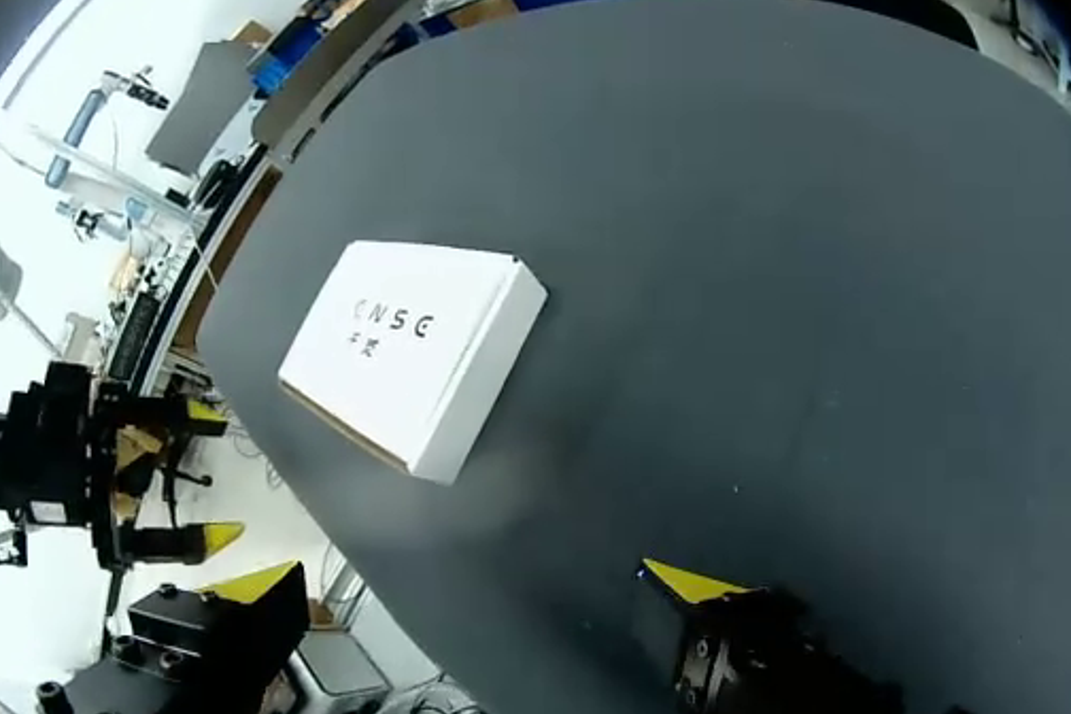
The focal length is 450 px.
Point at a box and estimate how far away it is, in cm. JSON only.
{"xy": [415, 355], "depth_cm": 26.7}
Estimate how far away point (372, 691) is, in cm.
95.3
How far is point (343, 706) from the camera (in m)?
0.89
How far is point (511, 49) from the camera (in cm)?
43.0
